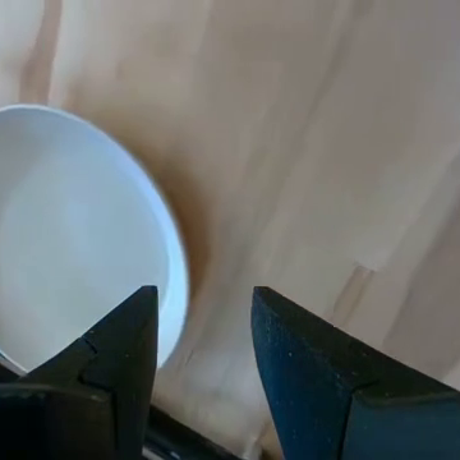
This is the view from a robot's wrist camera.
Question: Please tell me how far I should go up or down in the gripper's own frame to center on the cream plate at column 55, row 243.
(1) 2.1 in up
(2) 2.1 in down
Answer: 2

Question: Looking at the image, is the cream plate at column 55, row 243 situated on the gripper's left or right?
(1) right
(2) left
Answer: 2

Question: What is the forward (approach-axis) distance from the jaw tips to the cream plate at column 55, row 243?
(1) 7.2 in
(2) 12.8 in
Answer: 1

